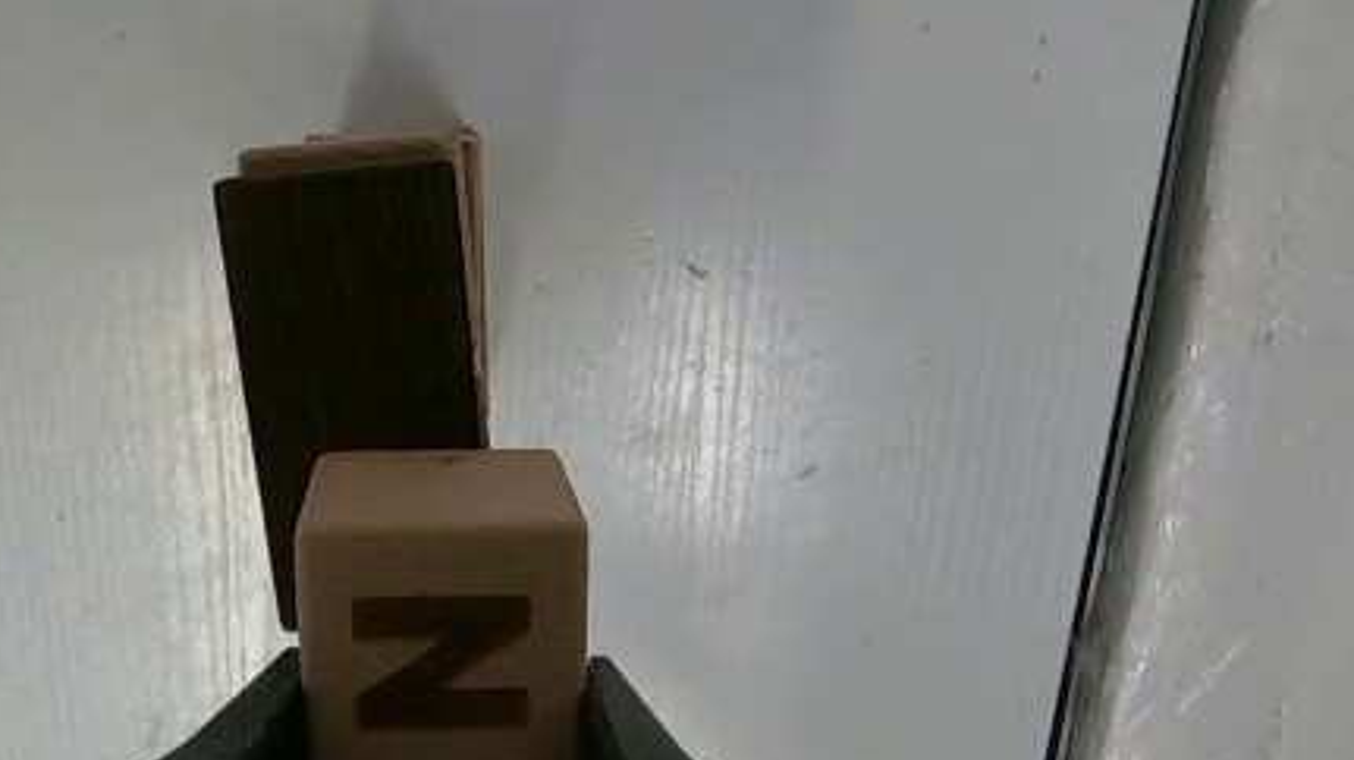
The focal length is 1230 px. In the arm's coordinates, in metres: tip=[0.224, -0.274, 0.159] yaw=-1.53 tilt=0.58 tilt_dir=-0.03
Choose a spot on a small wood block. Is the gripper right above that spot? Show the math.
Small wood block: pixel (444, 560)
Spot straight below the gripper: (449, 675)
Gap right in the image ≈ 0.000 m
Gap up in the image ≈ 0.022 m
Image right, in the arm's axes = (cos(yaw), sin(yaw)) = (cos(-1.53), sin(-1.53)) = (0.041, -0.999)
Image up, in the arm's axes = (-sin(yaw), cos(yaw)) = (0.999, 0.041)
Move = gap right × image right + gap up × image up = 0.000 × (0.041, -0.999) + 0.022 × (0.999, 0.041) = (0.022, 0.001) m
Target = tip + move = (0.224, -0.274) + (0.022, 0.001) = (0.246, -0.273) m
Distance to move = √(0.022² + 0.001²) = 0.022 m
Lined up (within 0.02 m)? 0.022 ≥ 0.02, so no
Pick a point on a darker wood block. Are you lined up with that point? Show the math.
Darker wood block: pixel (347, 262)
Spot straight below the gripper: (449, 675)
Gap right in the image ≈ -0.012 m
Gap up in the image ≈ 0.048 m
Image right, in the arm's axes = (cos(yaw), sin(yaw)) = (cos(-1.53), sin(-1.53)) = (0.041, -0.999)
Image up, in the arm's axes = (-sin(yaw), cos(yaw)) = (0.999, 0.041)
Move = gap right × image right + gap up × image up = -0.012 × (0.041, -0.999) + 0.048 × (0.999, 0.041) = (0.047, 0.014) m
Target = tip + move = (0.224, -0.274) + (0.047, 0.014) = (0.271, -0.260) m
Distance to move = √(0.047² + 0.014²) = 0.049 m
Lined up (within 0.02 m)? 0.049 ≥ 0.02, so no
